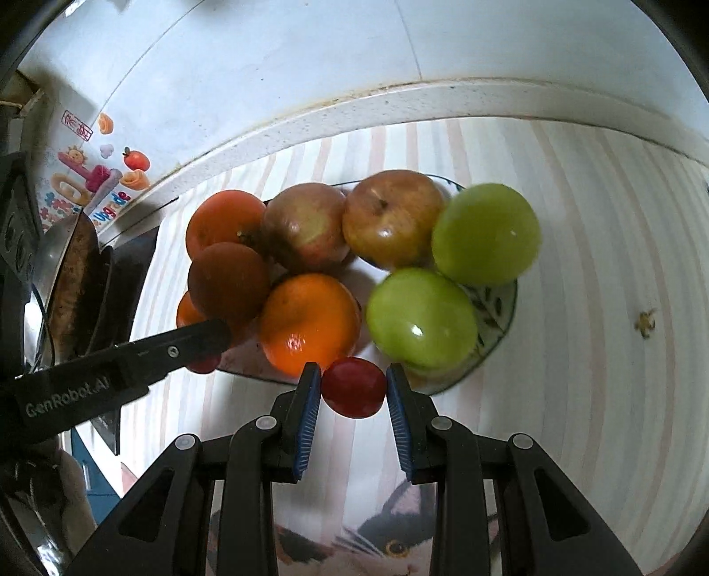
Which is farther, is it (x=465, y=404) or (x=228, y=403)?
(x=228, y=403)

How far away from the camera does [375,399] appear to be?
114 mm

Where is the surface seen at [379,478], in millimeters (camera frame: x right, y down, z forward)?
(18, 117, 153)

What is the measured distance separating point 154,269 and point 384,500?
42.3cm

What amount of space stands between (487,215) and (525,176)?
133 mm

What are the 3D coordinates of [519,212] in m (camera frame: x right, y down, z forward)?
(0.077, -0.041, 0.104)

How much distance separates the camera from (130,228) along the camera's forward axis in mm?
472

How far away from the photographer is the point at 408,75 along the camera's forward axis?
7.85 inches

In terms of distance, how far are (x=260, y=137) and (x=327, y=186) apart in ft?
0.62

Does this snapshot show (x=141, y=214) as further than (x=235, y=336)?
Yes

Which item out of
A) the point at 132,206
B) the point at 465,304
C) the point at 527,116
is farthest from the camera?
the point at 132,206

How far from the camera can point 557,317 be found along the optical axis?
0.472ft

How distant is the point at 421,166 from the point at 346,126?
0.11 metres

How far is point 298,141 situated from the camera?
290mm

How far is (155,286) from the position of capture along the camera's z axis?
32.4 centimetres

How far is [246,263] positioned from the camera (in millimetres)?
150

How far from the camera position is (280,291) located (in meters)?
0.16

